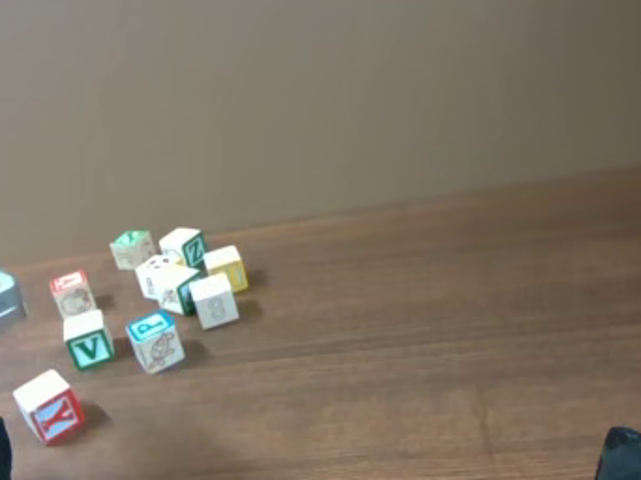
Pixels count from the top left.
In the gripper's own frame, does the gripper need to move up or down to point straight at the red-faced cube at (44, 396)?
down
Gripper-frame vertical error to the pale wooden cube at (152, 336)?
down 0.174 meters
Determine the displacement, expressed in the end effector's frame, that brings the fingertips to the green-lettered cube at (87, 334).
left 0.164 meters, then down 0.186 meters, then forward 0.308 meters
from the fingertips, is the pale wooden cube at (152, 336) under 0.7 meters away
yes
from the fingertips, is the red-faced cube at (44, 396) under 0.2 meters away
no
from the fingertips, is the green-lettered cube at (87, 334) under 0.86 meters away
yes
